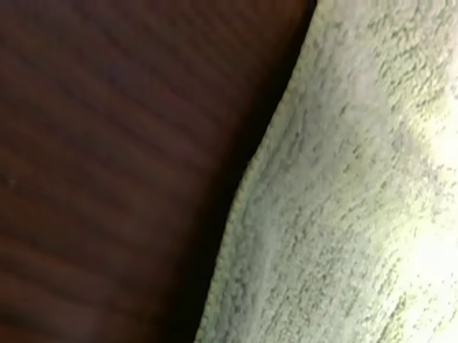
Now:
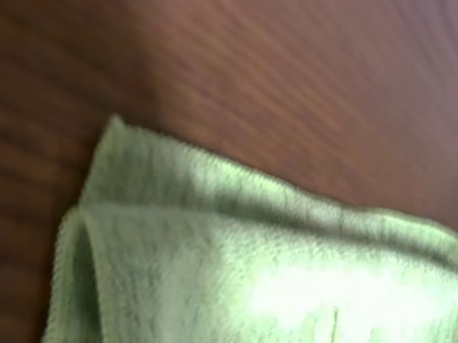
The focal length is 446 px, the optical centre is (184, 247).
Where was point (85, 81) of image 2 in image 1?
out of view
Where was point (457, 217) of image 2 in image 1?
out of view
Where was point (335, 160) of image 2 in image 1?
out of view
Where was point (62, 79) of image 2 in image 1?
out of view
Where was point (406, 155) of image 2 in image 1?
out of view
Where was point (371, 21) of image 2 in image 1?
out of view
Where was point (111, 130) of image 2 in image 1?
out of view
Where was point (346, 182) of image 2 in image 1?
out of view
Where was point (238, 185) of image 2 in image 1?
out of view
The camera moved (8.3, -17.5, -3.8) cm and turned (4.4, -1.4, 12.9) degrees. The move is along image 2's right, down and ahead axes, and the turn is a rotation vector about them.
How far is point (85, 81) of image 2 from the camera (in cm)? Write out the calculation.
In image 1: out of view, so can't triangulate
Depth ≈ 13.4 cm
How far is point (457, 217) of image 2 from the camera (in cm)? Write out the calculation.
In image 1: out of view, so can't triangulate
Depth ≈ 34.1 cm
